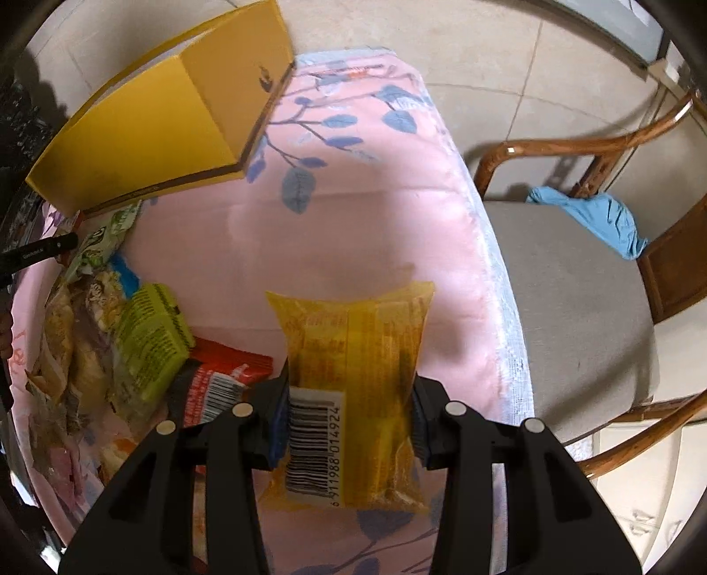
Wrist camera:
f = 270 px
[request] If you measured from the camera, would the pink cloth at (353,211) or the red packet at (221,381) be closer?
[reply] The red packet.
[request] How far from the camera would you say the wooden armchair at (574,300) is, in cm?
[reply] 37.2 cm.
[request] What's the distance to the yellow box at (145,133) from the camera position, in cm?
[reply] 13.4 cm.
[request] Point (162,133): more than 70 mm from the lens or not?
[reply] Yes.
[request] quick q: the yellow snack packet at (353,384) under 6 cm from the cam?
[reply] No.
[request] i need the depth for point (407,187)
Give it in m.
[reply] 0.174 m.
